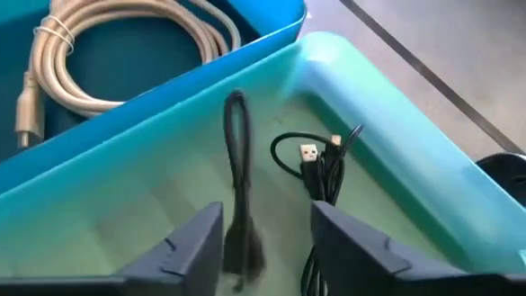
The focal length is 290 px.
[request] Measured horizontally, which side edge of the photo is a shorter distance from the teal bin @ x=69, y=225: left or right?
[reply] Left
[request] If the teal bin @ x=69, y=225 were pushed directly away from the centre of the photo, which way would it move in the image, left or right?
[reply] Left
